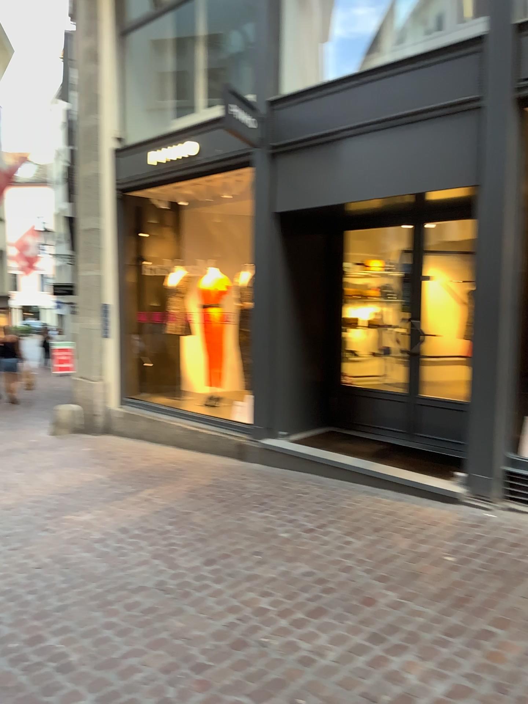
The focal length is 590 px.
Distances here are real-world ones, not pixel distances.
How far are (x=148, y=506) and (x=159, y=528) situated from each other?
50cm

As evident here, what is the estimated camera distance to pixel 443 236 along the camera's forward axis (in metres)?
4.33

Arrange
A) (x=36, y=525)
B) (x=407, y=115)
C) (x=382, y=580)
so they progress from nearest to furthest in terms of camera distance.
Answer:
(x=382, y=580)
(x=36, y=525)
(x=407, y=115)

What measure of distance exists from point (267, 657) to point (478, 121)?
141 inches

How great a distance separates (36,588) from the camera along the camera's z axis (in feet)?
10.4

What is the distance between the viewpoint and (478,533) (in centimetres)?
363

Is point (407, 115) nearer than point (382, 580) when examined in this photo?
No

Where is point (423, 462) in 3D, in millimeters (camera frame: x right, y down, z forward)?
(1311, 961, 4781)

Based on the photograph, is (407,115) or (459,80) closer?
(459,80)

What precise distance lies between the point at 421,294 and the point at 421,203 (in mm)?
691

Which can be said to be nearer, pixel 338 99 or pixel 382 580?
pixel 382 580

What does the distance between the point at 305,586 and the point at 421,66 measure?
371 cm

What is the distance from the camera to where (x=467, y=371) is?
416cm

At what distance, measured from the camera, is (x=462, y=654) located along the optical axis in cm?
236

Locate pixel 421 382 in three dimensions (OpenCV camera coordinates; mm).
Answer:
(1244, 299, 4617)

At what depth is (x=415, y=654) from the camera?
2381mm

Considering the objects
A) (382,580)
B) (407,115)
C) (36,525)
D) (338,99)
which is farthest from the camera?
(338,99)

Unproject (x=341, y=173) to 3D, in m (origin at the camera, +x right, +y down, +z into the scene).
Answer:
(0.66, -1.45, 4.97)

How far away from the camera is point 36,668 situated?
2.41 m

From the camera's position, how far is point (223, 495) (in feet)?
15.3

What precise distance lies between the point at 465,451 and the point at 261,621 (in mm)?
2211

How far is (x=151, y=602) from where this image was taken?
9.67 feet

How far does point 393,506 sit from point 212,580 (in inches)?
62.7
